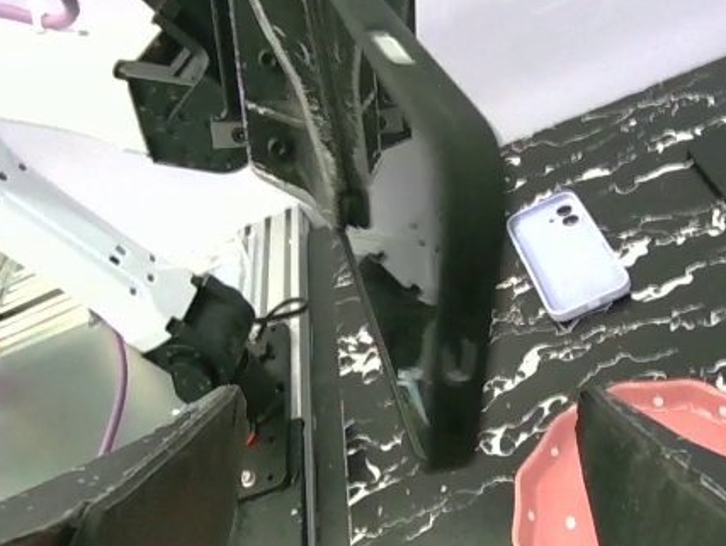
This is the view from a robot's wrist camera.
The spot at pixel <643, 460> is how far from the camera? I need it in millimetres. 98 mm
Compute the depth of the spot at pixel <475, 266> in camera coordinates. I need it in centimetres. 9.8 cm
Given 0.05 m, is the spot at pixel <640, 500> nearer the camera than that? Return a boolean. false
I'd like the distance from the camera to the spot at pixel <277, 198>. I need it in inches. 34.3 in
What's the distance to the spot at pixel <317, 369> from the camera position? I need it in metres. 0.657 m
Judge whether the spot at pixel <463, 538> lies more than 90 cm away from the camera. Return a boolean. false
